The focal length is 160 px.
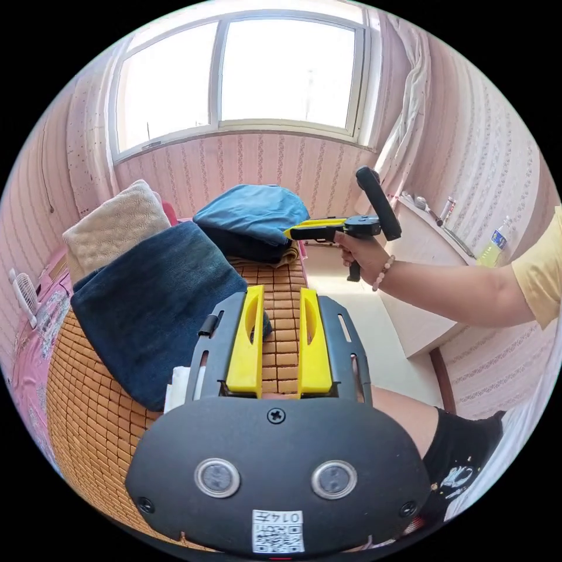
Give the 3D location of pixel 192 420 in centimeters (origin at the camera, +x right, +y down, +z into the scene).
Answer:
(-3.1, 4.6, 4.0)

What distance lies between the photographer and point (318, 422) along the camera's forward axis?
0.141 ft

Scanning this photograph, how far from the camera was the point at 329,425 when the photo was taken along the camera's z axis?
0.042 metres

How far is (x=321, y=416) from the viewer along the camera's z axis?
45 millimetres

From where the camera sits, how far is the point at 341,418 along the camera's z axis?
0.044 metres

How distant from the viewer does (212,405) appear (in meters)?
0.046

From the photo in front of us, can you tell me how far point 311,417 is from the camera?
45 mm

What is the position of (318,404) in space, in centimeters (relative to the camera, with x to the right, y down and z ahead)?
(1.2, 4.1, 4.9)

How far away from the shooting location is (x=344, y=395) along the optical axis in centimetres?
5.6

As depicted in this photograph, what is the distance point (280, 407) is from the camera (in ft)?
0.157

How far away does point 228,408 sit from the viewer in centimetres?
4.6
